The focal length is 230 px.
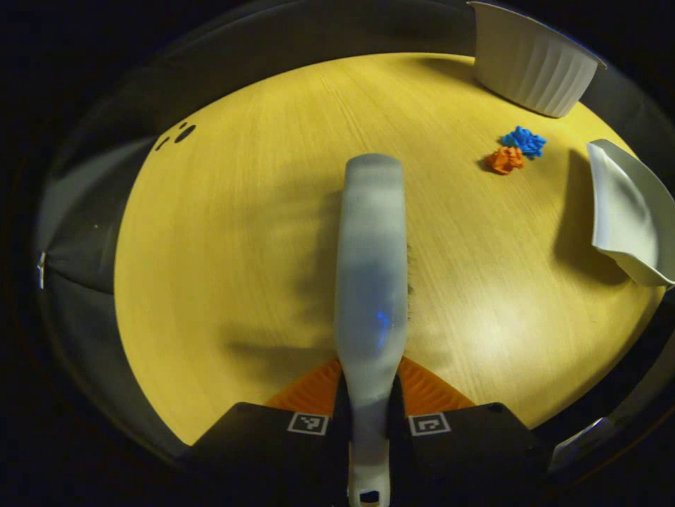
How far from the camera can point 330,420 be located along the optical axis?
0.221 feet

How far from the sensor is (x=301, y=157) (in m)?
0.235

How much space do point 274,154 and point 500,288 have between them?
0.958 ft

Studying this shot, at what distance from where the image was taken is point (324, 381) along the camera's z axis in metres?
0.105

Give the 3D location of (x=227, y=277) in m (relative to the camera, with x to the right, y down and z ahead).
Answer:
(-0.110, 0.026, 0.204)

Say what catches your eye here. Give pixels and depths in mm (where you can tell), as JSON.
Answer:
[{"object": "dustpan", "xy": [627, 204]}, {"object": "broom", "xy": [371, 267]}, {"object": "orange scrap", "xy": [505, 160]}, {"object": "blue scrap", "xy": [526, 140]}, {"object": "table", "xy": [233, 246], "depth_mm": 214}]

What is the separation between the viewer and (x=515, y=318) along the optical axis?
0.462 ft

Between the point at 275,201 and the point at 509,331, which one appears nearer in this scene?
the point at 509,331

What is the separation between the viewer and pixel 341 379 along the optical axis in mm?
107

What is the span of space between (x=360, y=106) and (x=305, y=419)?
370 mm

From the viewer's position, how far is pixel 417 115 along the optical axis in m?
0.234

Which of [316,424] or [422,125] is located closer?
[316,424]

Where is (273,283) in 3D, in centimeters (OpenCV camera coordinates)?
(-5.8, 3.0, 19.3)

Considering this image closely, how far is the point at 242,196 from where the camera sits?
0.763ft

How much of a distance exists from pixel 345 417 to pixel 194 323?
19.8 cm

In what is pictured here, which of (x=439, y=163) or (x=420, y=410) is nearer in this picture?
(x=420, y=410)

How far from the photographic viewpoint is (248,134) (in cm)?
27.7

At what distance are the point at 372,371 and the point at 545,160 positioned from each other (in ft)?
1.110
